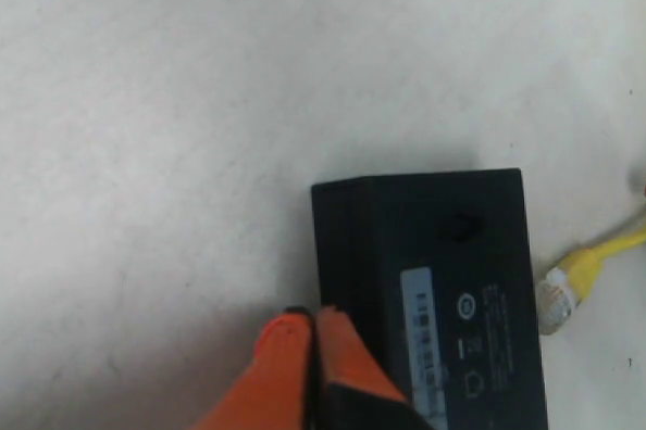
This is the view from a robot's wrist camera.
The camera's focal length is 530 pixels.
| the box near <442, 249> left-right relation to gripper | Right |
| Image vertical correction to aim the fingers at the box near <442, 249> | Up |
| tool tip to the box near <442, 249> along axis | 0.007 m |
